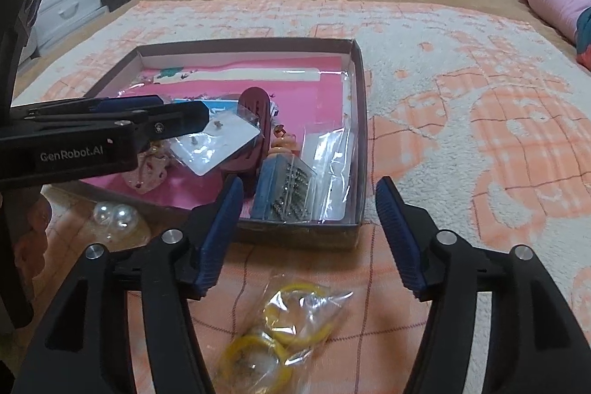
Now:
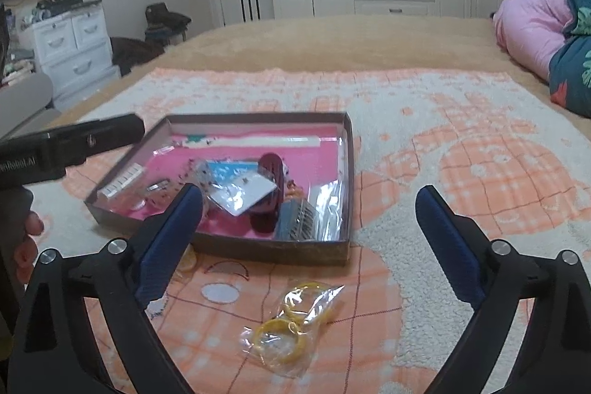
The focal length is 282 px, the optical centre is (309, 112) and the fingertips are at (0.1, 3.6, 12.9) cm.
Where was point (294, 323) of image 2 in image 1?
[278, 345]
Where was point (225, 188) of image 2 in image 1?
[190, 136]
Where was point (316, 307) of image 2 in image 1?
[310, 323]
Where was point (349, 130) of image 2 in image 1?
[358, 62]
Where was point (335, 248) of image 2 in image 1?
[339, 235]
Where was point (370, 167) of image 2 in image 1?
[385, 111]
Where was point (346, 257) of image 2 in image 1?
[353, 243]
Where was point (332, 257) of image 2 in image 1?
[334, 243]
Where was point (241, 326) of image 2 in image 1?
[205, 338]
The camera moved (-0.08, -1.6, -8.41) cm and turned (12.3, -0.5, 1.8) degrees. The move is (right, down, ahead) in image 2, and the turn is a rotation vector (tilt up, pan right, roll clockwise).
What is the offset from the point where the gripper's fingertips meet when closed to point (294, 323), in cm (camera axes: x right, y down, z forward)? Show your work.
In image 1: (278, 345)
Lens distortion: too large to triangulate
Depth by eye ≈ 16.0 cm
Right of the camera ≈ -1.0 cm
Down from the camera ≈ 15.2 cm
From the fingertips = (right, down, depth) - fingertips = (-1.0, 15.2, 16.0) - (0.1, 3.6, 12.9) = (-1.1, 11.6, 3.1) cm
Between the fingers? no
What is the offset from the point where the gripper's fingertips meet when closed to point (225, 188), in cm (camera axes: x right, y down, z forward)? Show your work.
In image 1: (190, 136)
Lens distortion: small
Corrected for the turn = (190, 136) rotated by (-12.3, 0.5, -1.8) degrees = (190, 203)
Disparity in x = 190 - 225 = -35 px
Pixels from centre = 190 - 309 = -119 px
Depth = (focal length · move right - pixels from centre · move ahead) / disparity = (282 · (-0.08) - (-119) · (-8.41)) / (-35) = (-22.56 - 1000.79) / (-35) = -1023.35 / (-35) = 29.2 cm
Right of the camera ≈ -9.1 cm
Down from the camera ≈ 8.3 cm
From the fingertips = (right, down, depth) - fingertips = (-9.1, 8.3, 29.2) - (0.1, 3.6, 12.9) = (-9.2, 4.7, 16.3) cm
Between the fingers? no
